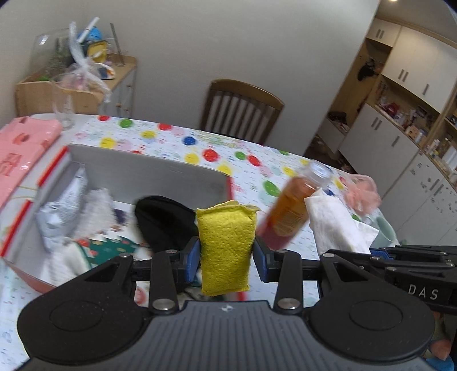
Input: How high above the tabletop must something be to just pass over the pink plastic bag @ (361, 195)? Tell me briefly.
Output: Its top is 8.6 centimetres up.
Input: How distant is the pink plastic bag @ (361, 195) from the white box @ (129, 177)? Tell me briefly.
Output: Just about 60.2 centimetres.
